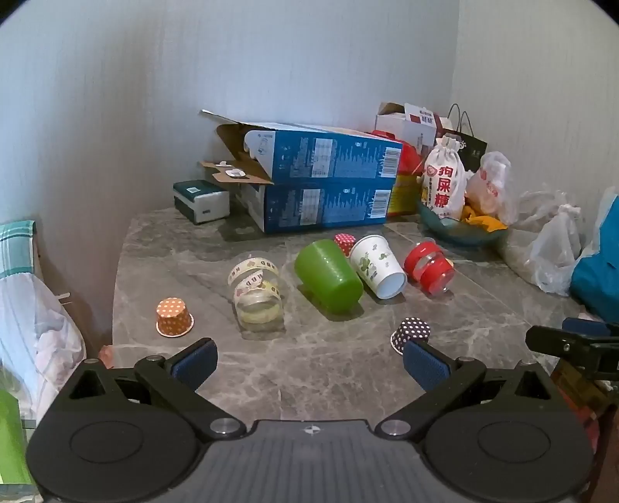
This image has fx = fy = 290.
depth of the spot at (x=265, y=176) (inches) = 20
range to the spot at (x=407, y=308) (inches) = 16
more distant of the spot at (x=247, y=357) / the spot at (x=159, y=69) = spot at (x=159, y=69)
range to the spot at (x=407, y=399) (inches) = 10
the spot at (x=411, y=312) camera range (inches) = 15
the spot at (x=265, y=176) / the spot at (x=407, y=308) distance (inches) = 13
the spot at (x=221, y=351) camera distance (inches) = 12
